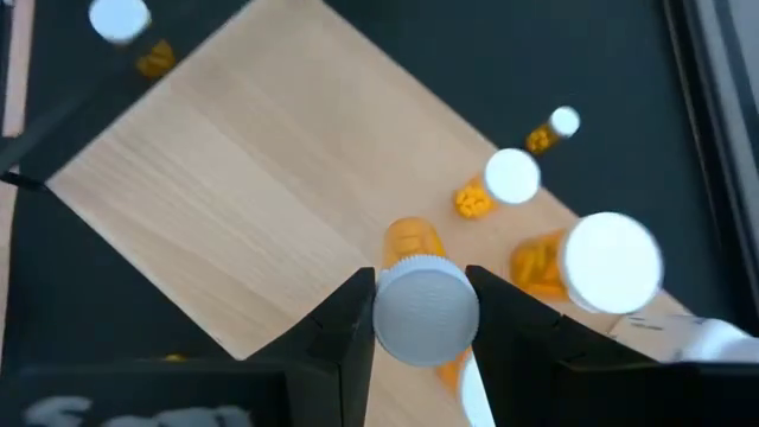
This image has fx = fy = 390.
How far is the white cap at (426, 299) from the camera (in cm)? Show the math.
True span ≈ 2.7 cm
Opposite edges: (426, 255), (426, 365)
Apparent span = 365 − 255 = 110 px
Distance = focal length × true span ÷ apparent span = 390 × 2.7 ÷ 110 = 9.6 cm
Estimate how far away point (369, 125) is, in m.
0.239
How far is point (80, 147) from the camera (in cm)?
36.1
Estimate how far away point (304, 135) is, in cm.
23.3
